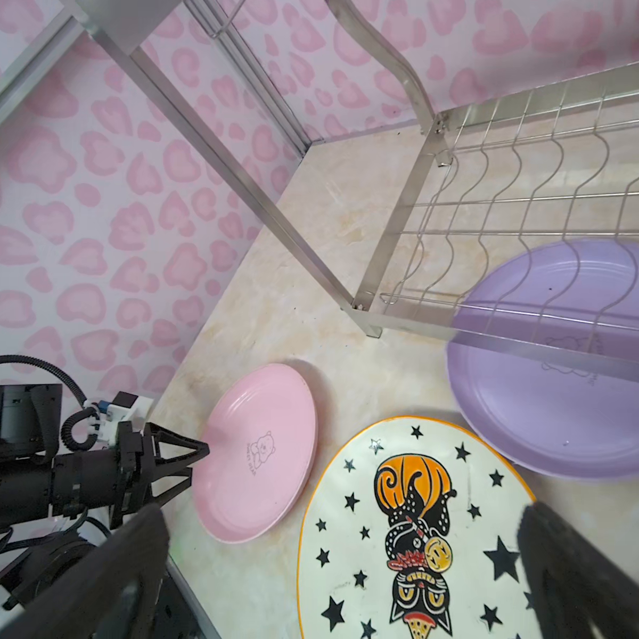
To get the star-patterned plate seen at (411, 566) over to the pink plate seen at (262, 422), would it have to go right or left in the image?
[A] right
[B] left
B

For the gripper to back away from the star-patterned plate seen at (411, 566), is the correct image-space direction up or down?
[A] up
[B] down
A

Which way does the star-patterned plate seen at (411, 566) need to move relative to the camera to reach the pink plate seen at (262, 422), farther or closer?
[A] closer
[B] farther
B

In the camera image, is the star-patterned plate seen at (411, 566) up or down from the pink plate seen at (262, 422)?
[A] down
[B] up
A

